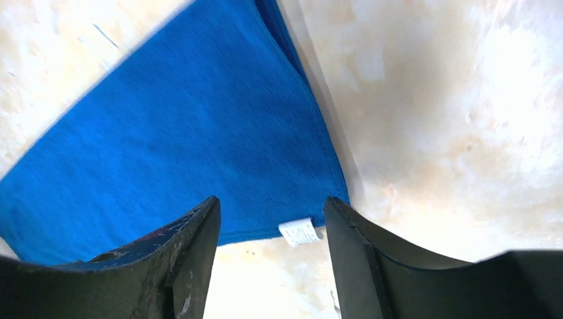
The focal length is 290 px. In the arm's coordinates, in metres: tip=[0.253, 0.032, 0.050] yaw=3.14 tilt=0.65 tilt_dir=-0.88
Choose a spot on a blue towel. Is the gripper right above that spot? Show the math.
Blue towel: pixel (196, 125)
Spot straight below the gripper: (297, 178)
Error right in the picture ≈ -0.076 m
Error up in the picture ≈ 0.024 m
Picture right, in the arm's axes = (cos(yaw), sin(yaw)) = (cos(3.14), sin(3.14)) = (-1.000, 0.002)
Picture up, in the arm's axes = (-sin(yaw), cos(yaw)) = (-0.002, -1.000)
Move = error right × picture right + error up × picture up = -0.076 × (-1.000, 0.002) + 0.024 × (-0.002, -1.000) = (0.076, -0.024) m
New position = tip + move = (0.253, 0.032) + (0.076, -0.024) = (0.329, 0.008) m
Distance to move = √(0.076² + (-0.024)²) = 0.080 m
Lined up (within 0.02 m)? 0.080 ≥ 0.02, so no
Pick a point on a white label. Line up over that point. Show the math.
White label: pixel (298, 232)
Spot straight below the gripper: (297, 178)
Error right in the picture ≈ 0.003 m
Error up in the picture ≈ -0.037 m
Picture right, in the arm's axes = (cos(yaw), sin(yaw)) = (cos(3.14), sin(3.14)) = (-1.000, 0.002)
Picture up, in the arm's axes = (-sin(yaw), cos(yaw)) = (-0.002, -1.000)
Move = error right × picture right + error up × picture up = 0.003 × (-1.000, 0.002) + (-0.037) × (-0.002, -1.000) = (-0.003, 0.037) m
New position = tip + move = (0.253, 0.032) + (-0.003, 0.037) = (0.250, 0.069) m
Distance to move = √((-0.003)² + 0.037²) = 0.037 m
Lined up to begin with (within 0.02 m)? 0.037 ≥ 0.02, so no
